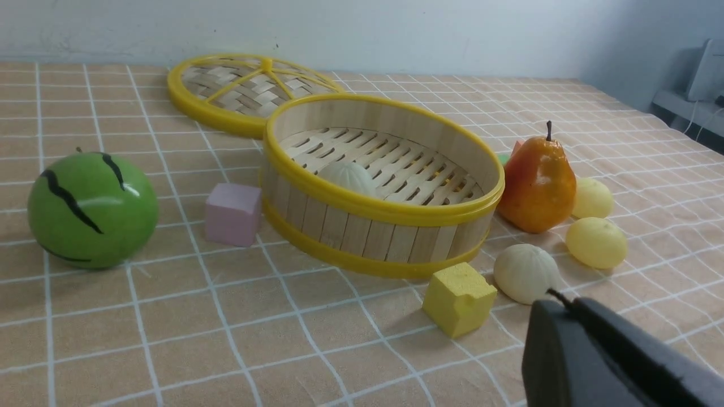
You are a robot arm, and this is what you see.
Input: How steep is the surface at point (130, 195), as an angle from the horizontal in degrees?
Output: 53
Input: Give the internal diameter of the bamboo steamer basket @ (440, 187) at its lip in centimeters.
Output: 21.3
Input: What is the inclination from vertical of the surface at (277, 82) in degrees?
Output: 85
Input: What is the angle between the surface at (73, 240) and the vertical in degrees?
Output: 1
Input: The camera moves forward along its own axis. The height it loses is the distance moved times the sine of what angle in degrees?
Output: 31
